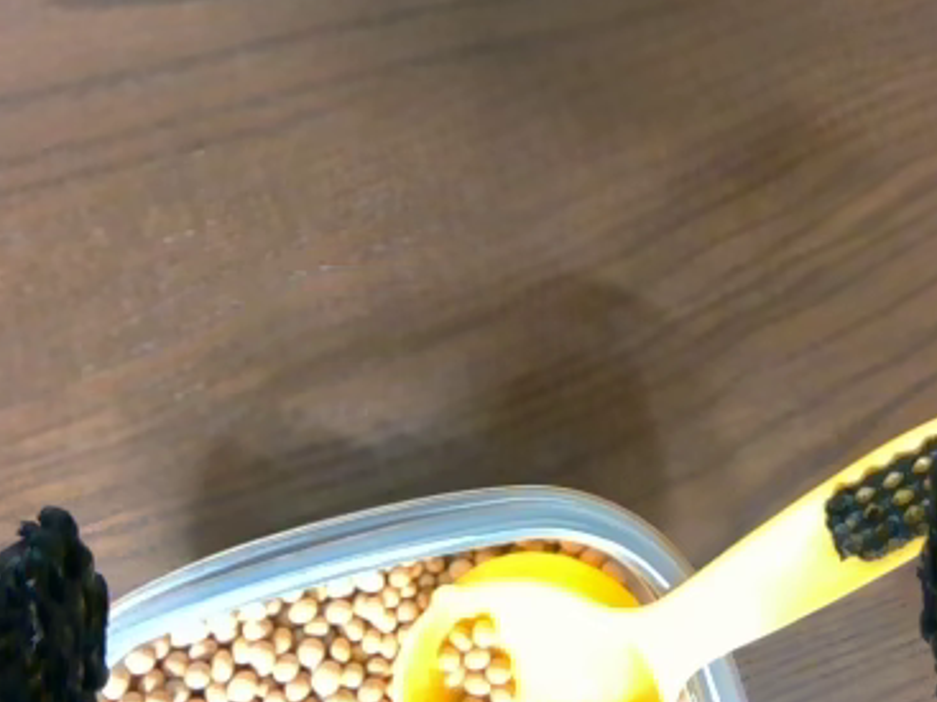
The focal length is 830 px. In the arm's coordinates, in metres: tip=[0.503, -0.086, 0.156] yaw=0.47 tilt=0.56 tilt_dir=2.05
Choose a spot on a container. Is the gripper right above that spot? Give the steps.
Container: at (442, 524)
Spot straight below the gripper: (486, 487)
Error right in the image ≈ -0.010 m
Error up in the image ≈ -0.008 m
Image right, in the arm's axes = (cos(yaw), sin(yaw)) = (cos(0.47), sin(0.47)) = (0.892, 0.453)
Image up, in the arm's axes = (-sin(yaw), cos(yaw)) = (-0.453, 0.892)
Move = error right * image right + error up * image up = -0.010 * (0.892, 0.453) + (-0.008) * (-0.453, 0.892) = (-0.005, -0.012) m
Goal = tip + move = (0.503, -0.086) + (-0.005, -0.012) = (0.498, -0.098) m
Distance to move = sqrt((-0.005)^2 + (-0.012)^2) = 0.013 m
Lined up (within 0.02 m)? 0.013 < 0.02, so yes
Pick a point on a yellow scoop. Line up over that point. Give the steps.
Yellow scoop: at (606, 652)
Spot straight below the gripper: (486, 487)
Error right in the image ≈ 0.026 m
Error up in the image ≈ -0.035 m
Image right, in the arm's axes = (cos(yaw), sin(yaw)) = (cos(0.47), sin(0.47)) = (0.892, 0.453)
Image up, in the arm's axes = (-sin(yaw), cos(yaw)) = (-0.453, 0.892)
Move = error right * image right + error up * image up = 0.026 * (0.892, 0.453) + (-0.035) * (-0.453, 0.892) = (0.039, -0.019) m
Goal = tip + move = (0.503, -0.086) + (0.039, -0.019) = (0.542, -0.105) m
Distance to move = sqrt(0.039^2 + (-0.019)^2) = 0.043 m
Already lined up (within 0.02 m)? 0.043 >= 0.02, so no
